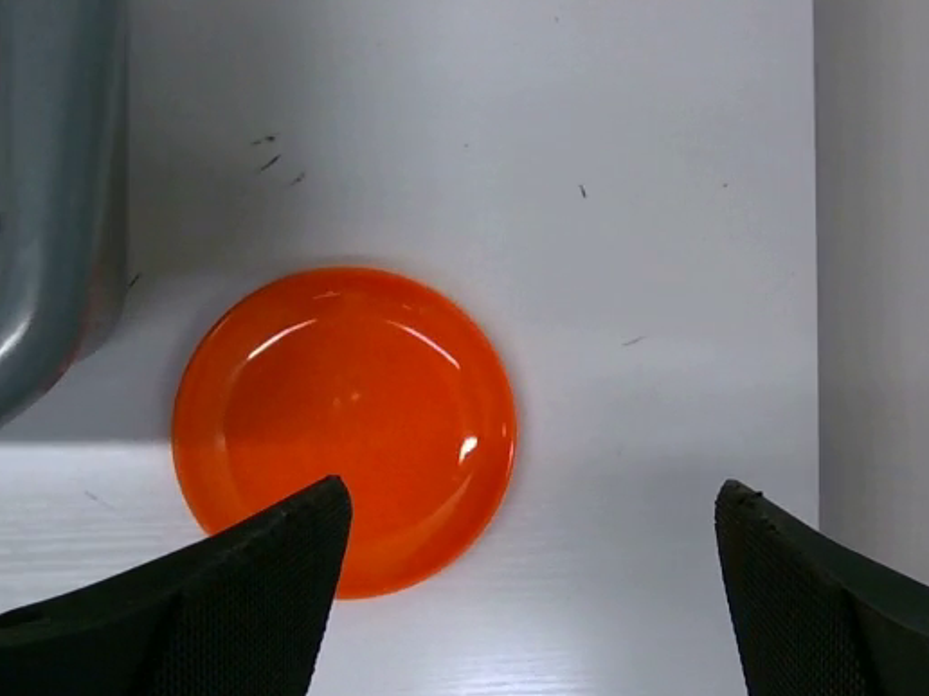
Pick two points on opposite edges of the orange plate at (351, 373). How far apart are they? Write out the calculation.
Physical size ~ 15.3 cm
Edge pixels: (197, 350), (499, 499)
Apparent size = sqrt((499 - 197)**2 + (499 - 350)**2) = 337 px
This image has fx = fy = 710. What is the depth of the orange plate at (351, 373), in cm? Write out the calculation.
Distance from the camera = focal length * physical size / apparent size = 710 * 15.3 / 337 = 32.2 cm
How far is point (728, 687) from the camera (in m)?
0.39
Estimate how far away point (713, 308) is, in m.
0.39
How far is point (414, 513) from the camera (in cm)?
33.8
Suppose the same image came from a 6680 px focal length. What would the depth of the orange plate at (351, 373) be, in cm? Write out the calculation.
Distance from the camera = focal length * physical size / apparent size = 6680 * 15.3 / 337 = 303.3 cm
